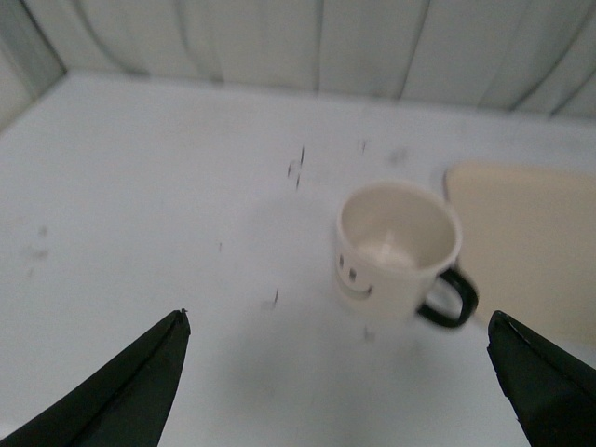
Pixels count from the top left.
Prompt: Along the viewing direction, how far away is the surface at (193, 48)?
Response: 20 inches

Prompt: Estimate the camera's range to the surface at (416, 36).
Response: 18 inches

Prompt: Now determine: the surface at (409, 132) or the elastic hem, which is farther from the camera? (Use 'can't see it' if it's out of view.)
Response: can't see it

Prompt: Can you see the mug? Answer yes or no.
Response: yes

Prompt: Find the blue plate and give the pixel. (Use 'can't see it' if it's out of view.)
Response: can't see it

